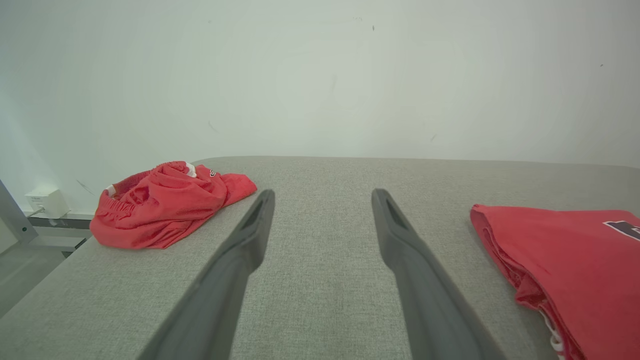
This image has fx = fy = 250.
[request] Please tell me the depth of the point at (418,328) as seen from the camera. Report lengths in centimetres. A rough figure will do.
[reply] About 6 cm.
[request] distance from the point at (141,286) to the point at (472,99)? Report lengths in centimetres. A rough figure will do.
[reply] Best guess: 73 cm.
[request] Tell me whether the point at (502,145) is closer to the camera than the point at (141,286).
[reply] no
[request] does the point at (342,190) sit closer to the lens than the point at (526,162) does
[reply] yes
